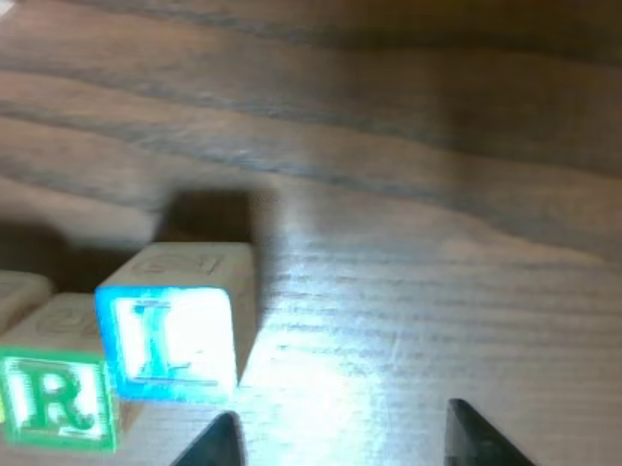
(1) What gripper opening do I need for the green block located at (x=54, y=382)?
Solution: 2.9 cm
